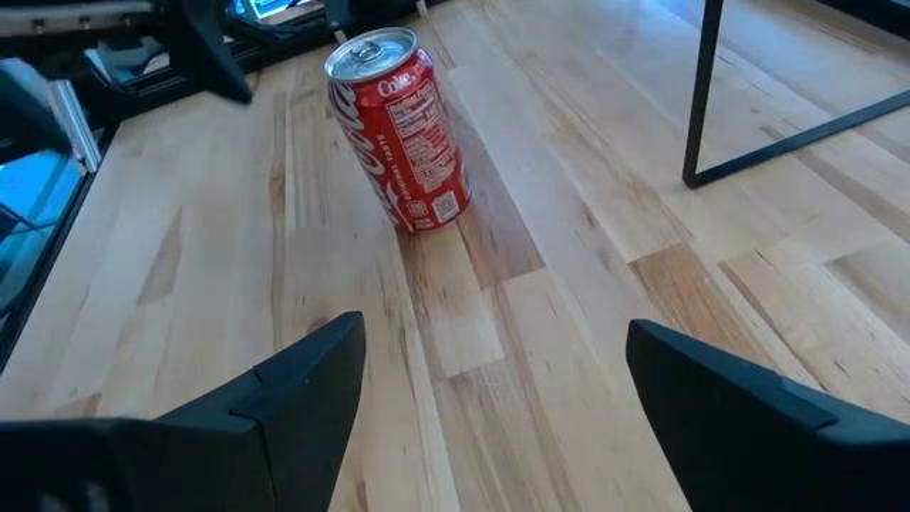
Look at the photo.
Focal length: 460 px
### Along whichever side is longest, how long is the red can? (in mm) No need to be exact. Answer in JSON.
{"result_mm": 128}

